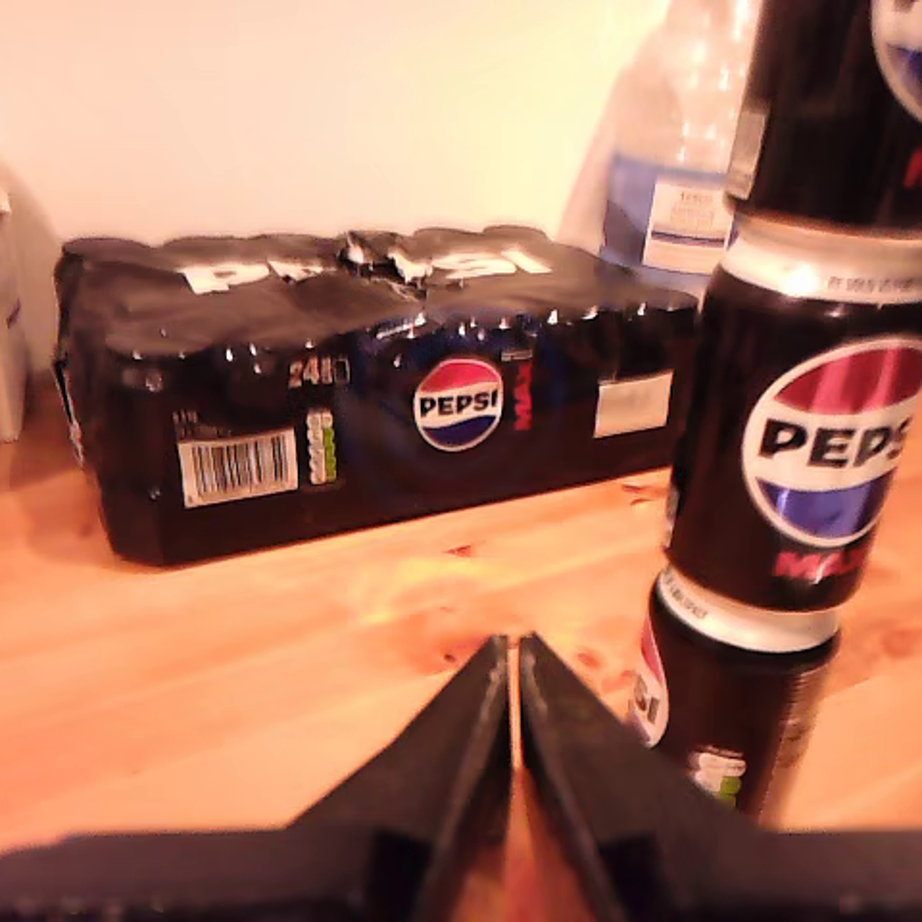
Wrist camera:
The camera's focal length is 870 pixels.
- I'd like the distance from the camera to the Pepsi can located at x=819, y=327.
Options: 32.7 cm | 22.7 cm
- 22.7 cm
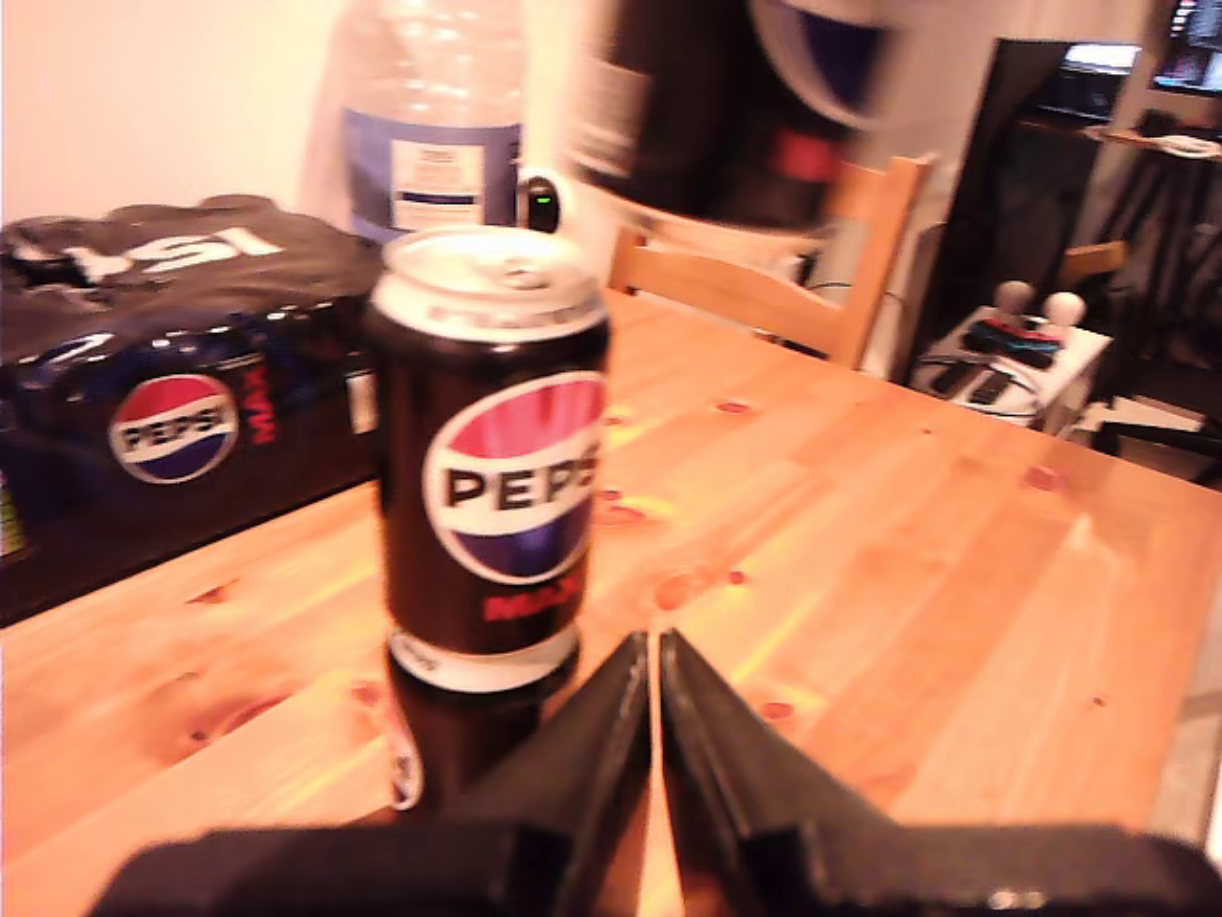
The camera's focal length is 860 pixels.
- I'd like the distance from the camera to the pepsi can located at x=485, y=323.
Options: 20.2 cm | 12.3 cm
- 20.2 cm
